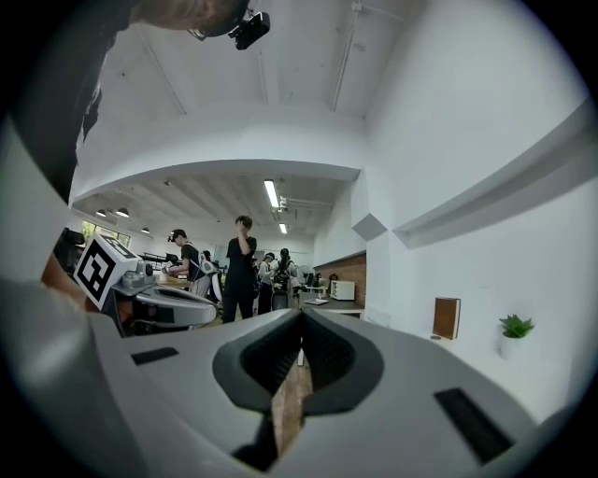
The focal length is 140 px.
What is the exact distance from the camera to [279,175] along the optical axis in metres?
2.691

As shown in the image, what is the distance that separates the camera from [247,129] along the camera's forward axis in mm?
1360

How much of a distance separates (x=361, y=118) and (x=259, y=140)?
1.406 metres

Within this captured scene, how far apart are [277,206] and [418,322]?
12.032 ft

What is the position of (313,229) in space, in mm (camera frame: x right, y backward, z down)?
(466, -5421, -372)

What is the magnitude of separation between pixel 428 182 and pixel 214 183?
4.432 metres

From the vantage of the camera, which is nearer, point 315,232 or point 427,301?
point 427,301

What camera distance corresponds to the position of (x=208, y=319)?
0.144 m

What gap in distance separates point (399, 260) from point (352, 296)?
44.05 inches

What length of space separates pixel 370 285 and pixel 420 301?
1.590ft

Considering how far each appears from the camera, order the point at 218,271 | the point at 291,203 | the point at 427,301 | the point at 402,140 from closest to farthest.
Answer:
the point at 427,301, the point at 402,140, the point at 218,271, the point at 291,203

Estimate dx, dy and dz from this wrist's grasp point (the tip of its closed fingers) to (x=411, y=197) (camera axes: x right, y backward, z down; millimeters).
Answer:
(748, -680, -332)

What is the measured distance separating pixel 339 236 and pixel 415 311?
6.302 feet

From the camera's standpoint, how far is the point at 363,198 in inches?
46.95

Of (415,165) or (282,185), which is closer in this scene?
(415,165)

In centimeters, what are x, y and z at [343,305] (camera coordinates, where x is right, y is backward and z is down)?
(51.8, -160.8, 83.0)

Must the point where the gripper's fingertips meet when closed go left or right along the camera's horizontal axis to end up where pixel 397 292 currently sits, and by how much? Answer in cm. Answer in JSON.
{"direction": "right", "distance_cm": 72.1}

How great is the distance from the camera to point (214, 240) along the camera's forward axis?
5.021 meters

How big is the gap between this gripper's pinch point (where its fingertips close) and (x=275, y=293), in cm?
276.5

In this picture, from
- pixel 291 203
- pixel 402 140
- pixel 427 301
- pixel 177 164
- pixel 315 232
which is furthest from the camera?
pixel 315 232

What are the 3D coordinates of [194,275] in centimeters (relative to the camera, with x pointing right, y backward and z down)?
(-152.3, -169.6, 53.1)

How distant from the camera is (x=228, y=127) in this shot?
1.371 m

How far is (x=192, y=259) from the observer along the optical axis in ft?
5.687

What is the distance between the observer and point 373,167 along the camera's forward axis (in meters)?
1.185

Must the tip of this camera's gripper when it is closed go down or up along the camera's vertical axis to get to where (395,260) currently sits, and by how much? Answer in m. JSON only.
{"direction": "down", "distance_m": 0.117}

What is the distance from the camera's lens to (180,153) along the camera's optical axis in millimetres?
1288

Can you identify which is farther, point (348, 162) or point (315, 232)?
point (315, 232)
